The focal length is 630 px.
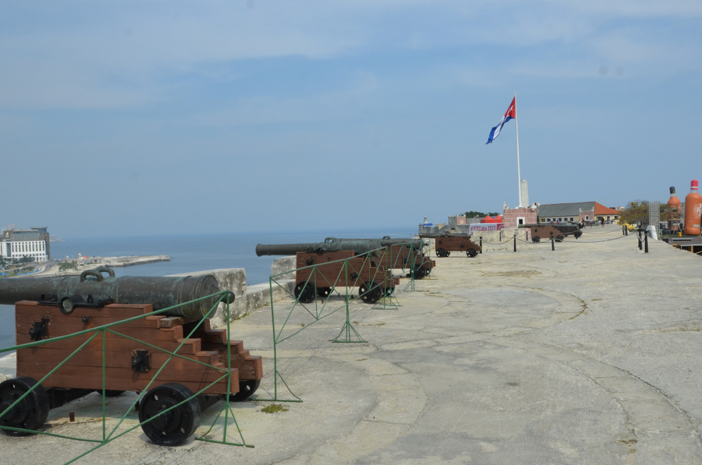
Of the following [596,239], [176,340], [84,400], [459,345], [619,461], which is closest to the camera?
[619,461]

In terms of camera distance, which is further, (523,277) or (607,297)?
(523,277)

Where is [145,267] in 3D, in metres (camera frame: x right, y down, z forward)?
(-9.90, 1.70, 30.55)

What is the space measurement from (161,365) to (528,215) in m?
47.5

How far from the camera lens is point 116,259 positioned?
17879mm

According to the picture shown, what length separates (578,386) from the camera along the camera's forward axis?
5.18 meters

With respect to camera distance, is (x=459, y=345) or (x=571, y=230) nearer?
(x=459, y=345)

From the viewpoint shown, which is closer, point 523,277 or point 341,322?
point 341,322

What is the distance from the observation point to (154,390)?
4.07 metres

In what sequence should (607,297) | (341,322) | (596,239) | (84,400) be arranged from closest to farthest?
(84,400) → (341,322) → (607,297) → (596,239)

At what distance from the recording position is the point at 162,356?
4262mm

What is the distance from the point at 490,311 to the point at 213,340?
568cm

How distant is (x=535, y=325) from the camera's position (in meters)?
8.15

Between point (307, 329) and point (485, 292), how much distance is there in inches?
185

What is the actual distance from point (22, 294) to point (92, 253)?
44.8 metres

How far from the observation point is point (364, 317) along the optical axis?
9.18m

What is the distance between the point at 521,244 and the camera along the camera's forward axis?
3224 centimetres

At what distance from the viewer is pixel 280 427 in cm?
434

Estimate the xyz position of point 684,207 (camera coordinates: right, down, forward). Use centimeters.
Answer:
(2191, -161, 4030)

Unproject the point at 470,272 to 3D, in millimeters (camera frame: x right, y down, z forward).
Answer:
(3162, 1049, 16364)

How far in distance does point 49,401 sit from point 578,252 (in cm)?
2130

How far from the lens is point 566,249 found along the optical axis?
24912 millimetres

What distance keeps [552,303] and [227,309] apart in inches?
279
